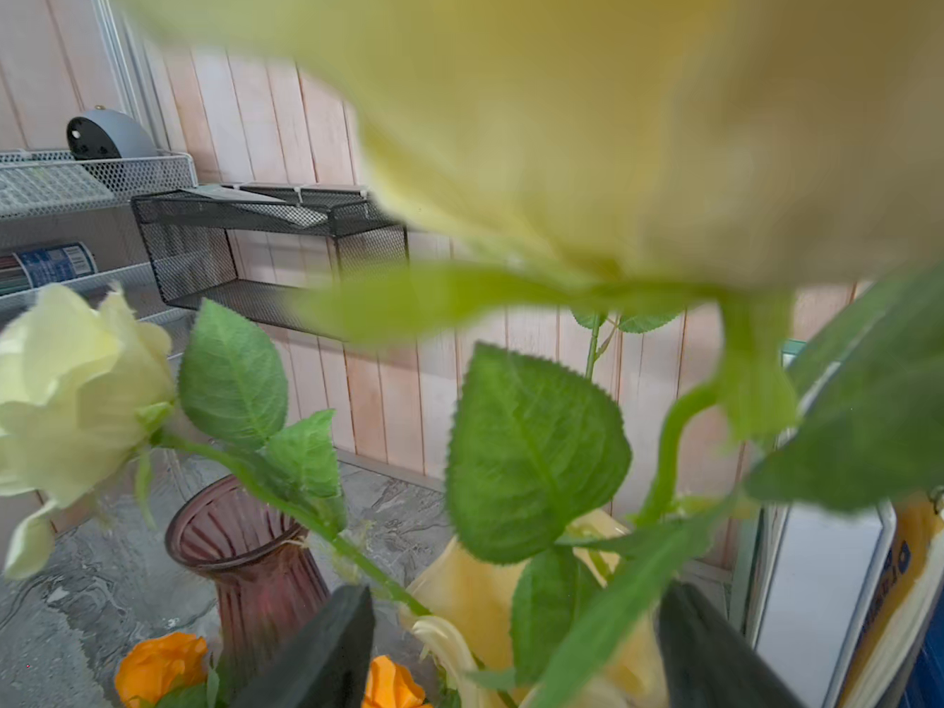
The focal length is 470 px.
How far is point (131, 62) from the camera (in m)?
0.65
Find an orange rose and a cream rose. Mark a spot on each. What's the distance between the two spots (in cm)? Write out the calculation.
Orange rose: pixel (162, 666), depth ~ 40.6 cm
Cream rose: pixel (40, 412), depth ~ 14.4 cm
Gap across the image ~ 28.9 cm
Depth gap = 40.6 - 14.4 = 26.2 cm
Straight-line distance = sqrt(gap across the image**2 + depth gap**2) = sqrt(28.9**2 + 26.2**2) = 39.0 cm
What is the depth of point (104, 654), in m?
0.48
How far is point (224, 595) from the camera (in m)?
0.33
